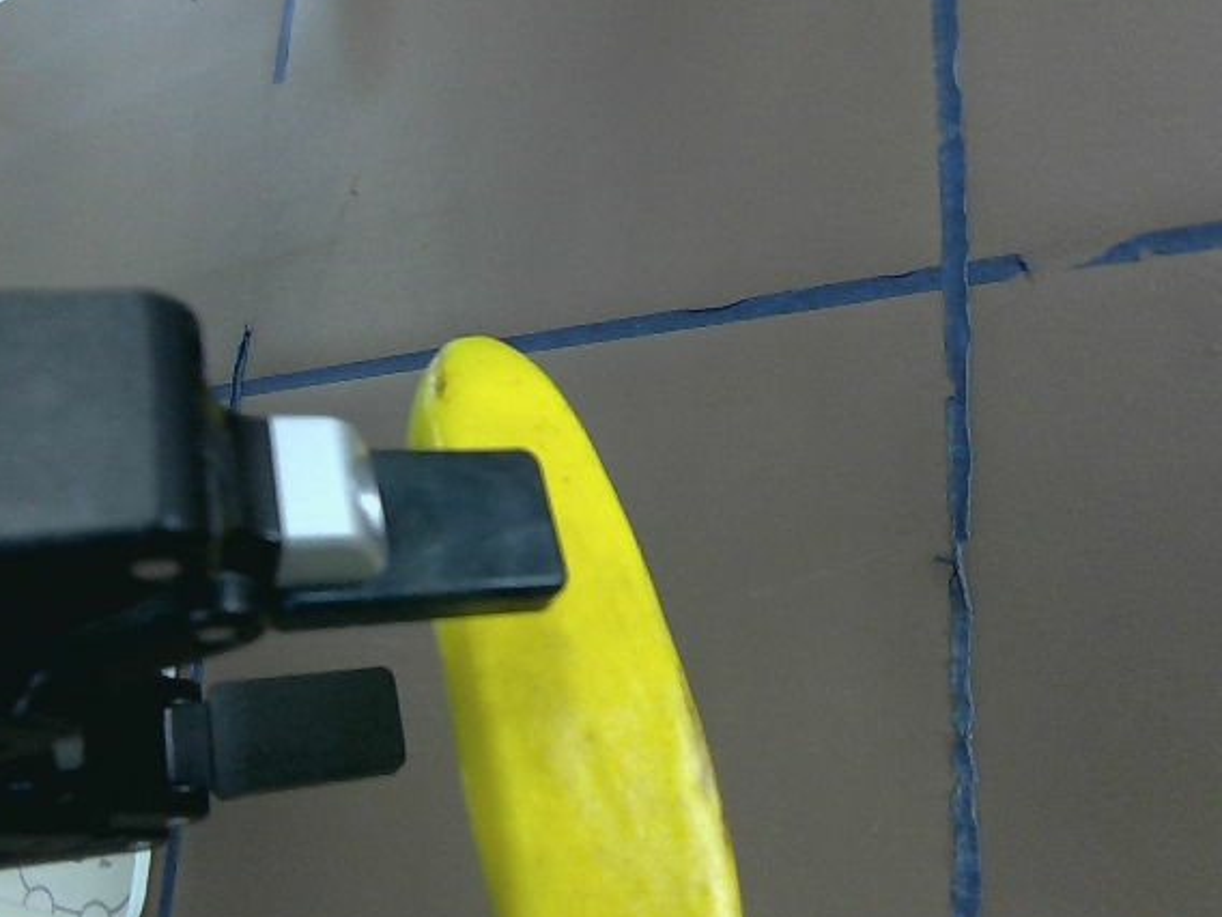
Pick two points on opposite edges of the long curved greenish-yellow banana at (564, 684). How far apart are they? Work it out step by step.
Physical size ≈ 3.3 cm
Endpoints: (452, 710), (679, 658)
Size in the image = √((679 − 452)² + (710 − 658)²) = 233 px
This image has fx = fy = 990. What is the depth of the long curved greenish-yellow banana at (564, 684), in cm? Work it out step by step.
Depth = focal length × physical size ÷ size in the image = 990 × 3.3 ÷ 233 = 14.0 cm
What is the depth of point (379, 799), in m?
0.474
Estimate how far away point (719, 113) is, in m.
0.454
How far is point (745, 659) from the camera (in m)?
0.394
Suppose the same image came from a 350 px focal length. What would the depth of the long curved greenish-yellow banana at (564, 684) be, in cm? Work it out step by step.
Depth = focal length × physical size ÷ size in the image = 350 × 3.3 ÷ 233 = 5.0 cm
